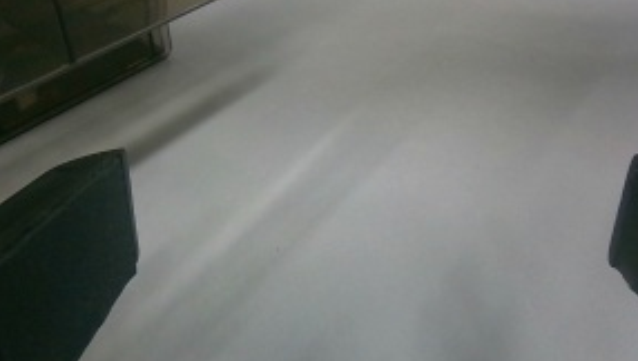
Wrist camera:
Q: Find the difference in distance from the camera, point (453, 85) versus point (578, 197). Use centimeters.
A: 4.4 cm
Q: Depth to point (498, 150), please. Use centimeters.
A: 20.5 cm
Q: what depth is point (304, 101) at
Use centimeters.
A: 21.8 cm
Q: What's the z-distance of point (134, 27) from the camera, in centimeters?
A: 12.1 cm
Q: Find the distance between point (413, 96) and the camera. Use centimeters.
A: 22.6 cm
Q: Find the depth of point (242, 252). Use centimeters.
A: 16.2 cm
